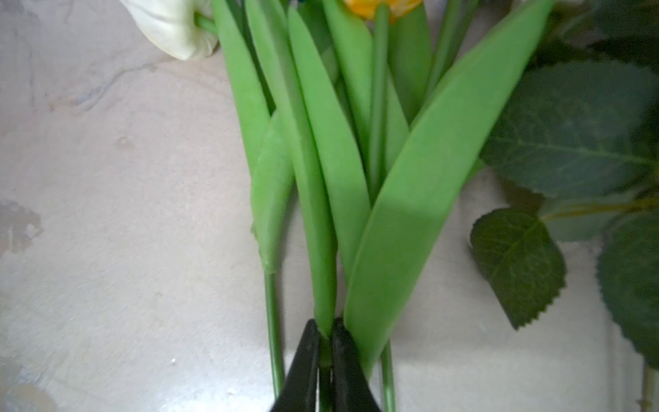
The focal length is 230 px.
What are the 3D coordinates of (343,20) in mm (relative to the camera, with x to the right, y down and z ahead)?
(6, -62, 84)

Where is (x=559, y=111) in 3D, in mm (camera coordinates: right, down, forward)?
(66, -24, 65)

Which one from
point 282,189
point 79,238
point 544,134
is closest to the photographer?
point 544,134

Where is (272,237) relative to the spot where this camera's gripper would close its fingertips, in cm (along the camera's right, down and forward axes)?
(-2.2, -3.7, 0.5)

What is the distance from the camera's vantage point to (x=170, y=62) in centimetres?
12.0

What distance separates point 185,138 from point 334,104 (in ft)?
0.272

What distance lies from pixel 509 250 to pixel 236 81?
0.119m

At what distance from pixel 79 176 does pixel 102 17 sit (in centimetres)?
8.0

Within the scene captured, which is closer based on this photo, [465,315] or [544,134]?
[544,134]

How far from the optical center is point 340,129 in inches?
3.11

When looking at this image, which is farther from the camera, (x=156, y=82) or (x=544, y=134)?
(x=156, y=82)

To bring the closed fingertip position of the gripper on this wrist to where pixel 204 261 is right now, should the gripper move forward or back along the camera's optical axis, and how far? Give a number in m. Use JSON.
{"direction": "forward", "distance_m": 0.019}

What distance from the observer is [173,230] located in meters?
0.115

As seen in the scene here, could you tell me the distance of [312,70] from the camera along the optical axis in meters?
0.080

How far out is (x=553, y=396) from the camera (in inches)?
4.07

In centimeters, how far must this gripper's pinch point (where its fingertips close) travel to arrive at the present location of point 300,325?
1.9

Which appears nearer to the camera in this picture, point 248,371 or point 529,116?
point 529,116

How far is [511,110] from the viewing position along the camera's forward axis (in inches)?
2.84

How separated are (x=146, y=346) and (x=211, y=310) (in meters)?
0.036

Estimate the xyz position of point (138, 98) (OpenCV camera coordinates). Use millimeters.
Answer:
(-96, -51, 119)

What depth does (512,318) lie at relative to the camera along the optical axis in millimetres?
83

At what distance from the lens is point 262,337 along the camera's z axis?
0.110 metres

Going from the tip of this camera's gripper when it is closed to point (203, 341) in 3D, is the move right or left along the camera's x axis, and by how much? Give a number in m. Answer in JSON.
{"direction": "left", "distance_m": 0.058}

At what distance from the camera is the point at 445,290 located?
108 mm

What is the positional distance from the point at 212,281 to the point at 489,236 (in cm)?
12.3

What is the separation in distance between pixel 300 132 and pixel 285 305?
0.245 ft

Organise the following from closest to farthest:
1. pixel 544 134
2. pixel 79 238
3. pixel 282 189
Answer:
1. pixel 544 134
2. pixel 282 189
3. pixel 79 238
